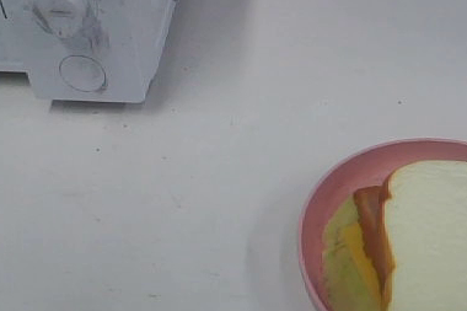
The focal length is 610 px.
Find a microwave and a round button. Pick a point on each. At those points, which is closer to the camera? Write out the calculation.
Microwave: at (66, 7), depth ≈ 44.7 cm
Round button: at (84, 75), depth ≈ 51.0 cm
Compare the depths: 44.7 < 51.0
Closer to the camera: microwave
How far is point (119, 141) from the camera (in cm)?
52.1
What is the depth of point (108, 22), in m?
0.473
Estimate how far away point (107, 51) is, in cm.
49.2
